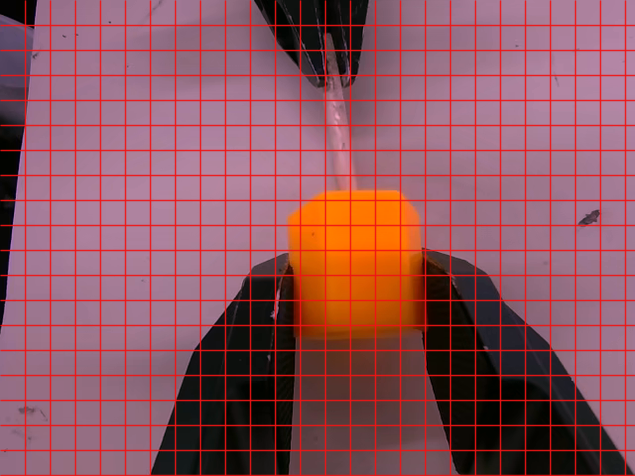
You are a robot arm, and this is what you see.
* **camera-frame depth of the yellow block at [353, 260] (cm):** 7.8
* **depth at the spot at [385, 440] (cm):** 8.2
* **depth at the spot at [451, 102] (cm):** 11.5
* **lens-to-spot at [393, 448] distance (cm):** 8.1
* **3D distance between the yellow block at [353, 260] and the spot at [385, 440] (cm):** 3.9
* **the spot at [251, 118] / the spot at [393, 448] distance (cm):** 9.5
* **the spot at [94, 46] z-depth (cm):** 13.0
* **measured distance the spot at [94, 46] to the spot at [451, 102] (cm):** 11.9
